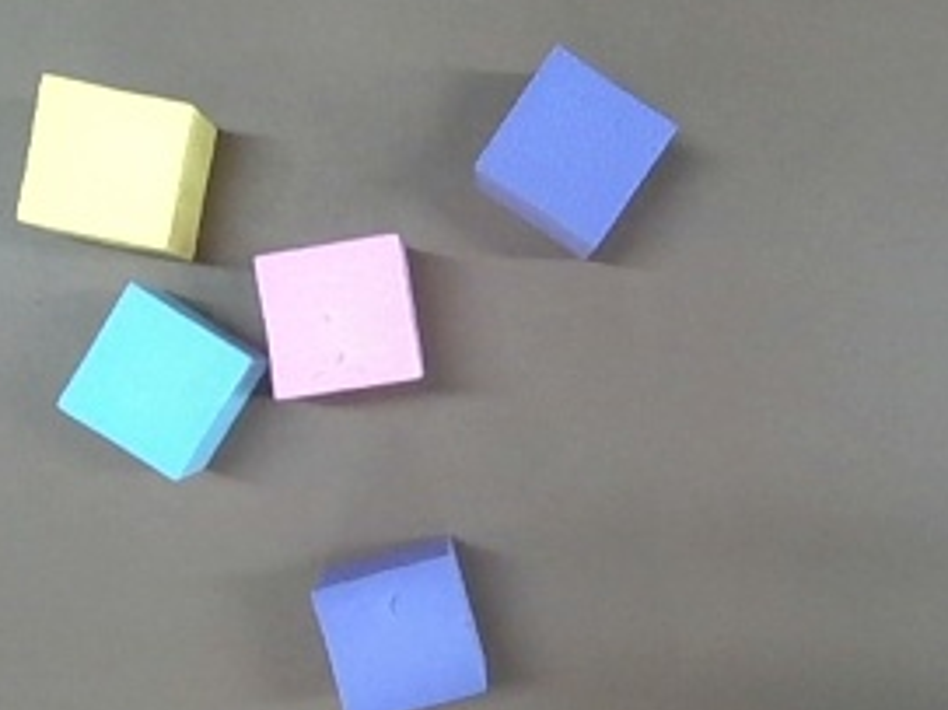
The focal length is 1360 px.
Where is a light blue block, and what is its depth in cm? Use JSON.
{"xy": [166, 379], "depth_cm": 55.2}
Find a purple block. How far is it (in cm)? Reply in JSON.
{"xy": [400, 631], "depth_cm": 56.0}
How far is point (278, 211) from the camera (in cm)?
61.0
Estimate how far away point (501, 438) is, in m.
0.618
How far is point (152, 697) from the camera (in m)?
0.622
